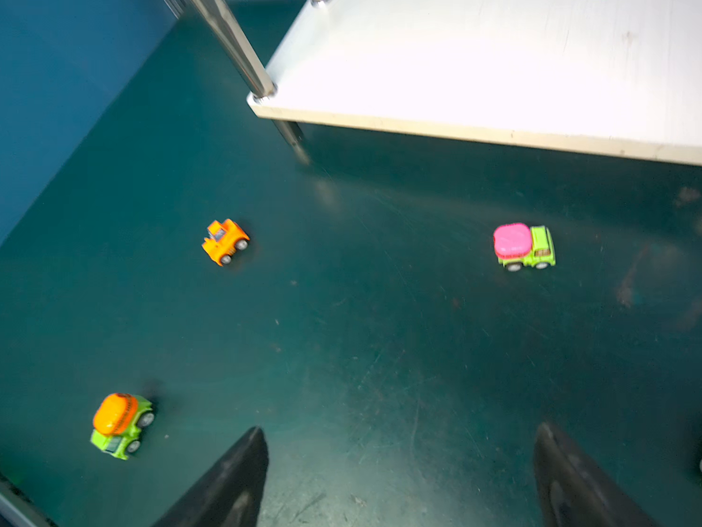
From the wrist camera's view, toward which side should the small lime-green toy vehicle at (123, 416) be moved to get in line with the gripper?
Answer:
right
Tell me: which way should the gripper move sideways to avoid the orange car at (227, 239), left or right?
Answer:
right
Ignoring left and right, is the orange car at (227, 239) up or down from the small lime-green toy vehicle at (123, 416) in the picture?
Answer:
up
